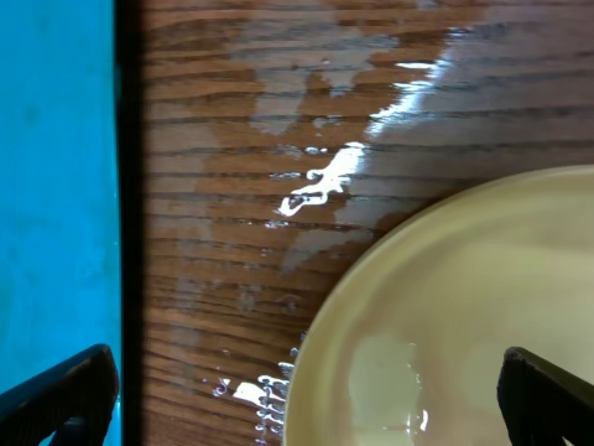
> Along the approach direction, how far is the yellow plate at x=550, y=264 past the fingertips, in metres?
About 0.043 m, forward only.
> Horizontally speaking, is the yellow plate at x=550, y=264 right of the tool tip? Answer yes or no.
Yes
